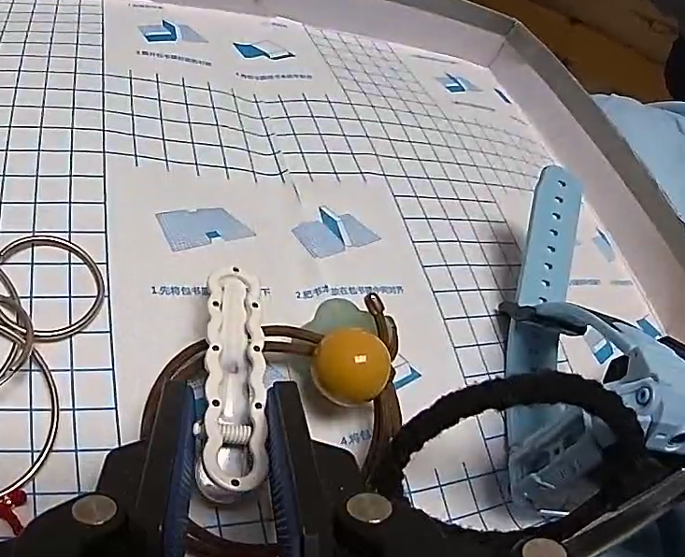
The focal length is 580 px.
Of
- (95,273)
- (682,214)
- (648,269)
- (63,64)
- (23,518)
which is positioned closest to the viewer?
(23,518)

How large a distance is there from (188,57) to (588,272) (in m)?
0.179

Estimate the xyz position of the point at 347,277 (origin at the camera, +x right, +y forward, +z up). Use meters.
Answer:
(0.001, 0.165, 0.000)

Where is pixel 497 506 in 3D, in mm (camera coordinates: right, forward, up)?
(42, 136, -57)

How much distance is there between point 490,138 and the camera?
0.256m

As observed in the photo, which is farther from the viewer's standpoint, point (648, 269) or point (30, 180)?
point (648, 269)

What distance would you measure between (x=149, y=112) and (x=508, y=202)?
0.143 m

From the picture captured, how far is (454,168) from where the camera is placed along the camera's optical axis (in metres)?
0.227

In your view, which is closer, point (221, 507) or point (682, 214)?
point (221, 507)

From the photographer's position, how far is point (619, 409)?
10.5cm

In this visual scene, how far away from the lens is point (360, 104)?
0.228 meters

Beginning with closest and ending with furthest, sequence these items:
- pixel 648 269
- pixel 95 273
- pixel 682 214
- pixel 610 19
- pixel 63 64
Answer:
pixel 95 273
pixel 63 64
pixel 648 269
pixel 682 214
pixel 610 19

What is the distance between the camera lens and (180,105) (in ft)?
0.603

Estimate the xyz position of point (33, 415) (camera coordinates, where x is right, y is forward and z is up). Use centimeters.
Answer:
(-6.3, 10.5, -2.9)

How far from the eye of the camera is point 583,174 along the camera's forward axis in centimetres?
26.9

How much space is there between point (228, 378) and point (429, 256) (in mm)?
89

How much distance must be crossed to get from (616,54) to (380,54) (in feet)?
1.552

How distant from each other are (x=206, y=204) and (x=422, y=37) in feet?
0.616

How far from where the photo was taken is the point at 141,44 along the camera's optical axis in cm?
19.8

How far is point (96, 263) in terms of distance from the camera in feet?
0.435

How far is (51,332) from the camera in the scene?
11.7 cm

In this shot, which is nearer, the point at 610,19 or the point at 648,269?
the point at 648,269

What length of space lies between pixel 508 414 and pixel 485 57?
22.9 cm
